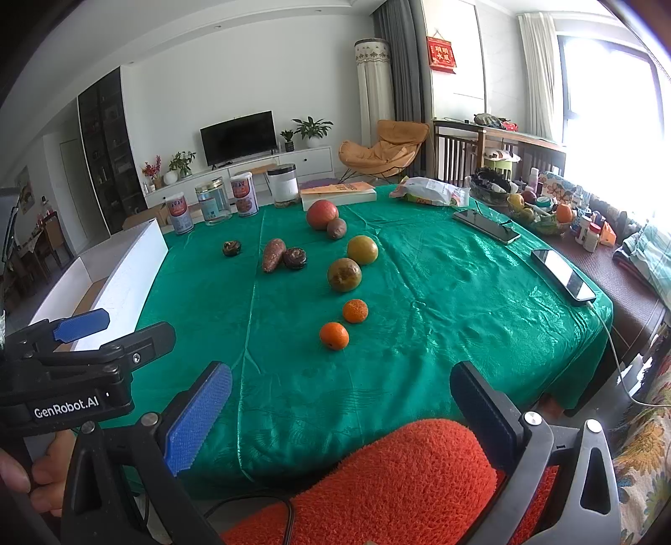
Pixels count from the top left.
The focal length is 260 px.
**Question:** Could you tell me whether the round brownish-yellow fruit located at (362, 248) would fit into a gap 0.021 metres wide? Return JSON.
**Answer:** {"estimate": false}

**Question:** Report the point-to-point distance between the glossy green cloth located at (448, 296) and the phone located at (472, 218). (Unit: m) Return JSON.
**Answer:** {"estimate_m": 0.299}

